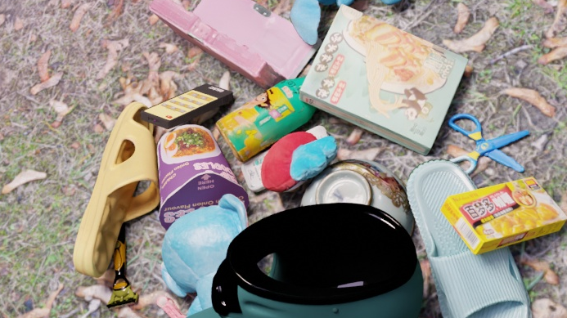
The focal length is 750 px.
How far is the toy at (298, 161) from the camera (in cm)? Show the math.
Opposite edges: (261, 177), (335, 140)
Actual span ≈ 11.0 cm
Span in the image = √((335 − 261)² + (177 − 140)²) = 83 px
Distance = focal length × actual span / span in the image = 750 × 11.0 / 83 = 99.4 cm
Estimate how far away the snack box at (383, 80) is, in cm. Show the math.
Opposite edges: (318, 49), (449, 107)
Actual span ≈ 19.6 cm
Span in the image = √((449 − 318)² + (107 − 49)²) = 143 px
Distance = focal length × actual span / span in the image = 750 × 19.6 / 143 = 102.8 cm
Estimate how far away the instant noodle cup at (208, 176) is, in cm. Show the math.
Opposite edges: (167, 131), (167, 228)
Actual span ≈ 13.4 cm
Span in the image = 228 − 131 = 97 px
Distance = focal length × actual span / span in the image = 750 × 13.4 / 97 = 103.6 cm
